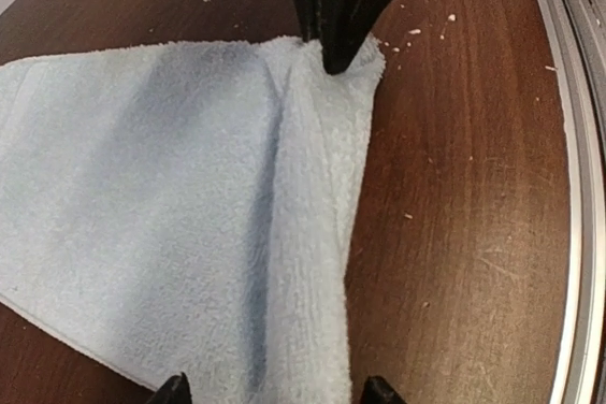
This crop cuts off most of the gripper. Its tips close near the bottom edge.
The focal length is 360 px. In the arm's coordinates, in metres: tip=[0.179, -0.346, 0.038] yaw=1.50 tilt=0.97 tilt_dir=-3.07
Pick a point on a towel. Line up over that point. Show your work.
Towel: at (148, 198)
Where the gripper would land: (275, 396)
Offset right in the picture ≈ -0.060 m
Offset up in the picture ≈ 0.081 m
Picture right, in the arm's axes = (cos(yaw), sin(yaw)) = (cos(1.50), sin(1.50)) = (0.071, 0.997)
Picture up, in the arm's axes = (-sin(yaw), cos(yaw)) = (-0.997, 0.071)
Move = offset right * picture right + offset up * picture up = -0.060 * (0.071, 0.997) + 0.081 * (-0.997, 0.071) = (-0.085, -0.054) m
New position = tip + move = (0.179, -0.346) + (-0.085, -0.054) = (0.094, -0.400) m
Length of the move = sqrt((-0.085)^2 + (-0.054)^2) = 0.101 m
Already lined up (within 0.02 m)? 0.101 >= 0.02, so no
